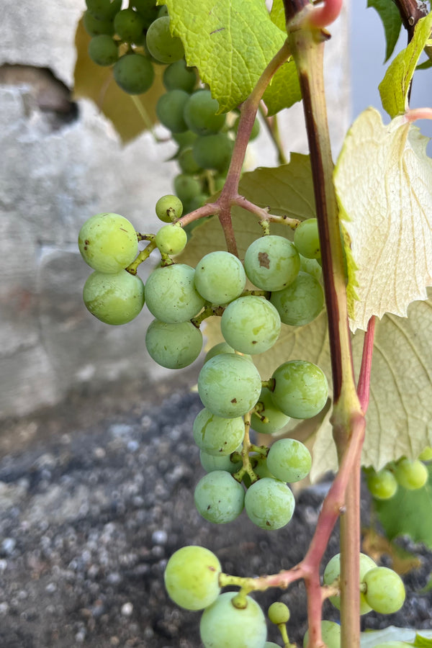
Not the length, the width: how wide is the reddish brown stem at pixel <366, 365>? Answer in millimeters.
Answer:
3 mm
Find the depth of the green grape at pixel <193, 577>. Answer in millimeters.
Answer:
183 mm
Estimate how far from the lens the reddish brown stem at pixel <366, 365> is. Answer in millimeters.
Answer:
214 mm
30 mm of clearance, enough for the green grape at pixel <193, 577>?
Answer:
Yes
